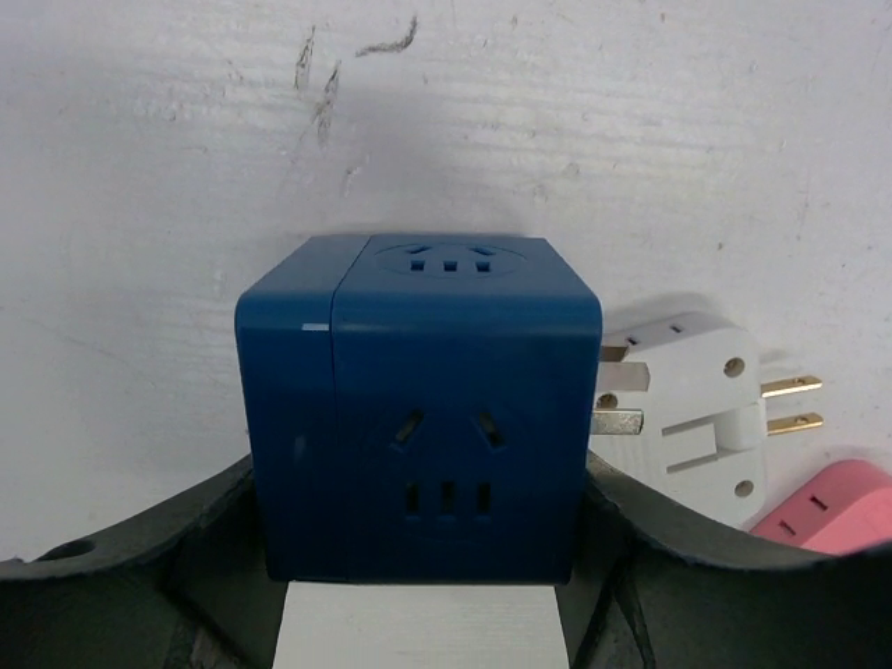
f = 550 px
To get the pink adapter seen at <838, 514> centred in the shot as soon as possible, should the camera turn right or left? Answer: right
If the pink adapter seen at <838, 514> were nudged slightly to the right in the image, would the gap between it and the white plug seen at <694, 452> in the photo shrink? Answer: no
